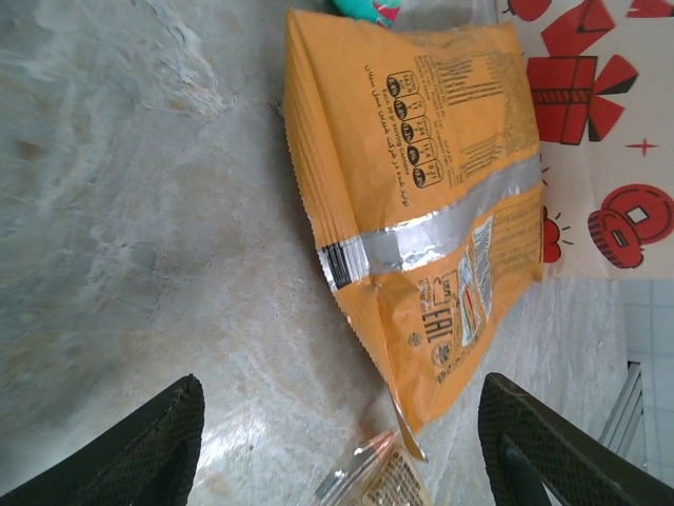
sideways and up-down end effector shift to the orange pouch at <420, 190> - 2.7 cm to the right / 2.8 cm up
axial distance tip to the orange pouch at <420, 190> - 6.6 cm
